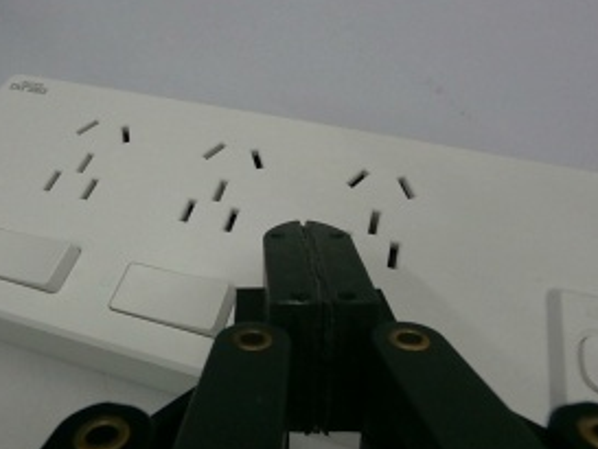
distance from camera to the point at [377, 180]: 5.4 inches.
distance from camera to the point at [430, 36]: 8.6 inches.
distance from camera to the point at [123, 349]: 4.2 inches.
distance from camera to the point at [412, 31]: 8.7 inches.
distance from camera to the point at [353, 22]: 8.9 inches.
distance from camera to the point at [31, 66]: 8.1 inches.
